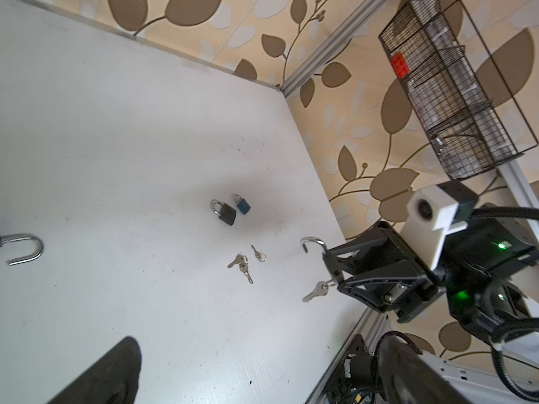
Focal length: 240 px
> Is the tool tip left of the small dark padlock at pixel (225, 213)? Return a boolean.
false
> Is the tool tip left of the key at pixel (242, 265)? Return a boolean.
false
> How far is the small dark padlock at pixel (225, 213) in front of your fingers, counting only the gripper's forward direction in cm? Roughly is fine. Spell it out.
thirty-four centimetres
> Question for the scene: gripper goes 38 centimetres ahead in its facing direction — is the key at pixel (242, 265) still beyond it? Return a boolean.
false
